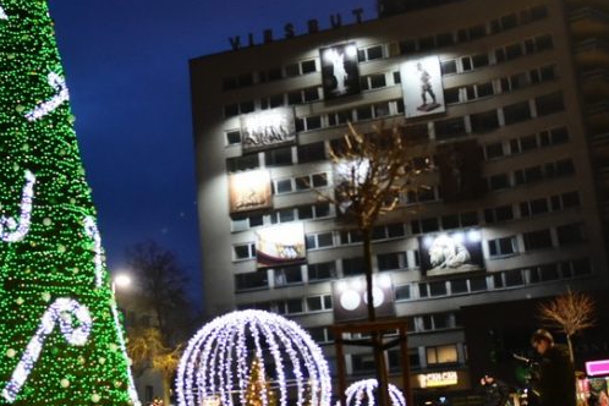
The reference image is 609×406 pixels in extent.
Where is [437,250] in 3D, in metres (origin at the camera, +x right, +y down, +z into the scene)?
(10.02, 3.56, 76.48)

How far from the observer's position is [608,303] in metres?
57.3

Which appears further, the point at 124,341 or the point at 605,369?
the point at 605,369

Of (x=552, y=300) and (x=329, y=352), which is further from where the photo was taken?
(x=329, y=352)

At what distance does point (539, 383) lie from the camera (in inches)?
473

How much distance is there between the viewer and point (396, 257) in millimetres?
78684

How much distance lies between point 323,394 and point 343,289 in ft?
181

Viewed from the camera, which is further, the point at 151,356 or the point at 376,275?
the point at 376,275

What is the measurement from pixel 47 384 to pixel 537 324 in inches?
1661

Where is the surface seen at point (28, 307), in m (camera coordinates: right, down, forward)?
(-6.16, 2.34, 21.97)

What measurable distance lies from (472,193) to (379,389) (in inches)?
2696

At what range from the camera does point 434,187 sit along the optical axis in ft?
256

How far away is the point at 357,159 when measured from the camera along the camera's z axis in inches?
565

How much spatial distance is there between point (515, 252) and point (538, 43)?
15847 mm

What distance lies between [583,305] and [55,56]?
36.6 m

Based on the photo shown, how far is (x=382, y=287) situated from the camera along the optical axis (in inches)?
3027

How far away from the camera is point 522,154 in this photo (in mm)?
75312

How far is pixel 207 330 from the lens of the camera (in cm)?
2228

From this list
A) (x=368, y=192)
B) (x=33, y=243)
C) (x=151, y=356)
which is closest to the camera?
(x=368, y=192)

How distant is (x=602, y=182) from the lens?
238 feet

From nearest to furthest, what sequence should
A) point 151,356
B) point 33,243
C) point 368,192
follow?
1. point 368,192
2. point 33,243
3. point 151,356

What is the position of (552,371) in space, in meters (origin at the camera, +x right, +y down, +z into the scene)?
(2.87, 1.96, 11.86)

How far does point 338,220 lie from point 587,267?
1864 cm
